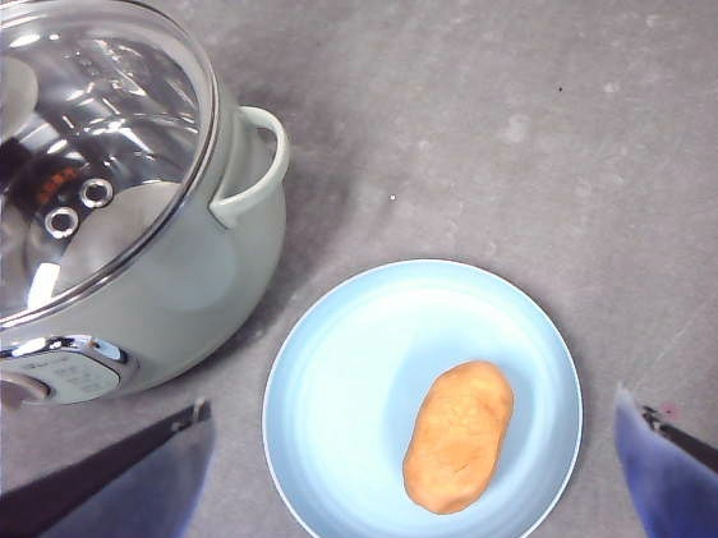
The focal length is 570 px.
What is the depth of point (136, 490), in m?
0.089
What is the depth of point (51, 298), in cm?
28.7
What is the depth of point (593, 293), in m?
0.404
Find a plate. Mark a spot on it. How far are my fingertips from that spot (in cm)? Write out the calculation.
Where the fingertips would meet: at (418, 416), depth ≈ 13.4 cm
Plate: at (345, 382), depth ≈ 38.8 cm
Forward = object depth - fingertip depth = 38.8 - 13.4 = 25.4 cm
Right of the fingertips ≈ -4.9 cm
Down from the fingertips ≈ 2.7 cm
Straight-line distance = sqrt(forward^2 + right^2 + down^2) = sqrt(25.4^2 + (-4.9)^2 + 2.7^2) = 26.0 cm
